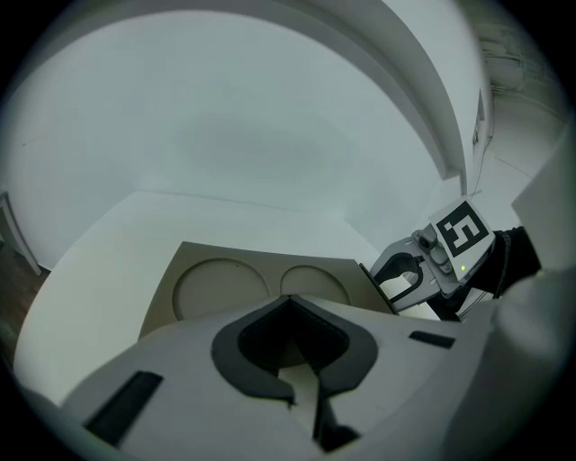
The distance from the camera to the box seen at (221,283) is 10.8 centimetres.
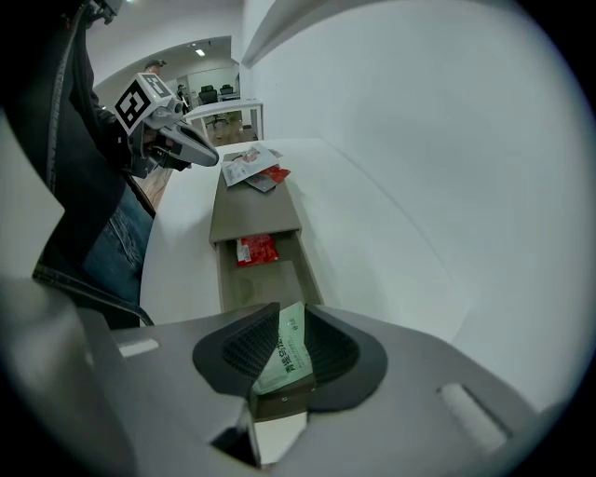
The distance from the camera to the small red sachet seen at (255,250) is 20.3 centimetres.
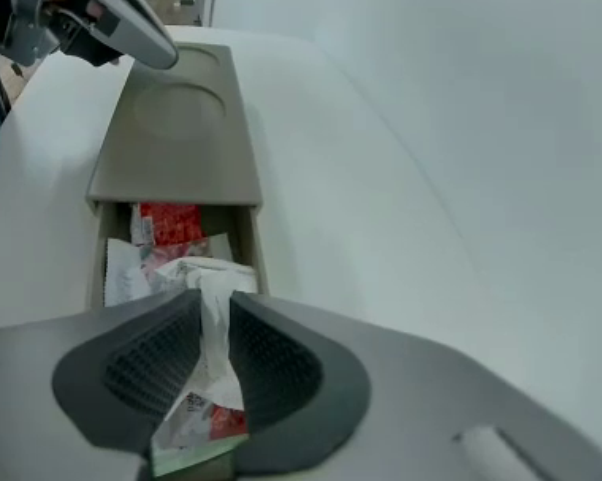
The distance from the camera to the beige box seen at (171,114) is 15.4 centimetres.
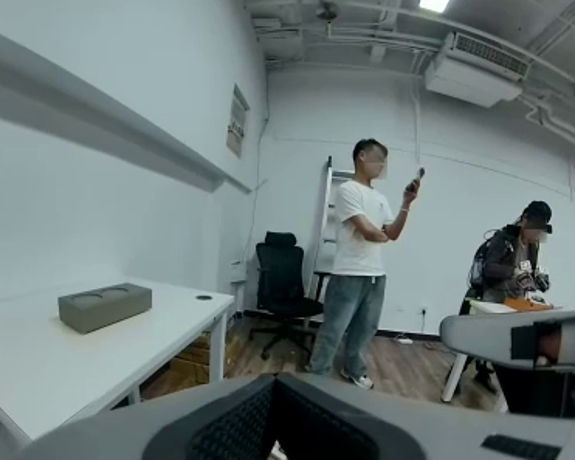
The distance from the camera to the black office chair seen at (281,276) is 242.7 centimetres.
